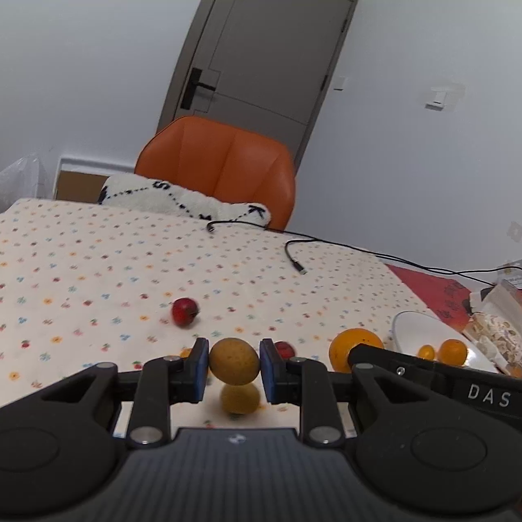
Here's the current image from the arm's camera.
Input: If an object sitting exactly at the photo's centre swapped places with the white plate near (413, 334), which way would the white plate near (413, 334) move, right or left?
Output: left
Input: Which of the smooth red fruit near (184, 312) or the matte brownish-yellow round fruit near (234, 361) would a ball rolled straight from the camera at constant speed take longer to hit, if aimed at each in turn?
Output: the smooth red fruit
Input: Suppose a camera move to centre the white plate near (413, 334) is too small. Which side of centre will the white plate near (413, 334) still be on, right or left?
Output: right
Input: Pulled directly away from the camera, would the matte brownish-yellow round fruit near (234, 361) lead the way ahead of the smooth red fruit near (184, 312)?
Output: no
